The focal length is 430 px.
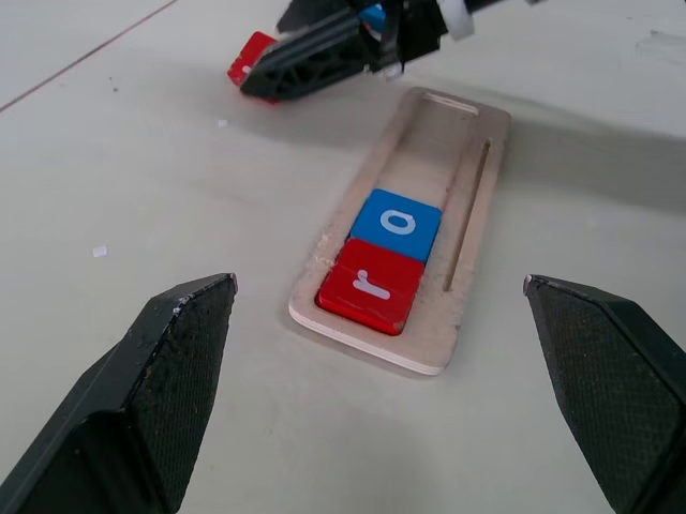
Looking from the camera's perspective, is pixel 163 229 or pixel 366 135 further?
pixel 366 135

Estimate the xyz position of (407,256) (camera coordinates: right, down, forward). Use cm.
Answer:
(2.5, 0.0, 16.1)

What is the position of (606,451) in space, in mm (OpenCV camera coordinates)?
(44, 33, 70)

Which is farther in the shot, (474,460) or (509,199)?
(509,199)

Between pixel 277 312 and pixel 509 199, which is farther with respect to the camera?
pixel 509 199

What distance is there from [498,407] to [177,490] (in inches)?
4.12

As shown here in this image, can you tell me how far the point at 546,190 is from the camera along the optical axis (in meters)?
0.207

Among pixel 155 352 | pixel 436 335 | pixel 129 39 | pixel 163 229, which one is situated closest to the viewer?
pixel 155 352

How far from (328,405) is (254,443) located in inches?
0.98

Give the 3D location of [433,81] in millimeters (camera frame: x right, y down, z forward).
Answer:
(56, -109, 262)

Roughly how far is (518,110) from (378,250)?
0.153 metres

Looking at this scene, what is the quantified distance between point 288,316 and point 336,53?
0.430 ft

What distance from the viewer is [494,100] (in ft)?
0.839

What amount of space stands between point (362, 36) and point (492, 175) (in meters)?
0.089

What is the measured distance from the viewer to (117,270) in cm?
15.5

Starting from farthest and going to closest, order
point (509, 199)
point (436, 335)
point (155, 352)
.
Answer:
point (509, 199)
point (436, 335)
point (155, 352)

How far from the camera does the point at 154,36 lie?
256 millimetres

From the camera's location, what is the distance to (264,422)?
128 millimetres

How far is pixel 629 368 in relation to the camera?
0.066 metres

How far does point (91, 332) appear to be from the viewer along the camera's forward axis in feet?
0.453

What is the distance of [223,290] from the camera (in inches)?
3.76

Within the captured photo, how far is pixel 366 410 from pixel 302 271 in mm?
55

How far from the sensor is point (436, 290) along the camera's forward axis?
15.9 cm
